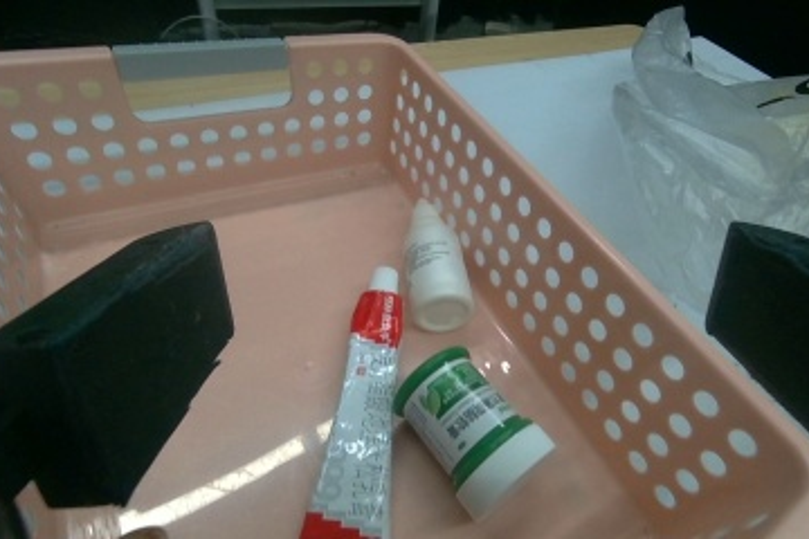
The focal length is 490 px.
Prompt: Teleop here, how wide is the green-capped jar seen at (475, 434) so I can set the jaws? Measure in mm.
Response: Approximately 33 millimetres

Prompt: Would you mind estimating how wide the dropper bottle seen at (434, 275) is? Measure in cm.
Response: Approximately 2.9 centimetres

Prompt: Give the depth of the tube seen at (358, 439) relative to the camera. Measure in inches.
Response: Approximately 7.4 inches

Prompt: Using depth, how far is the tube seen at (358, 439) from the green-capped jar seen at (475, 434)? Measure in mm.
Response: Approximately 48 millimetres

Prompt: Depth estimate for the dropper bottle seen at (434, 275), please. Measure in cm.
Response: Approximately 23.0 centimetres

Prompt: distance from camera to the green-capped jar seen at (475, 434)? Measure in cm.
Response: Approximately 17.3 centimetres

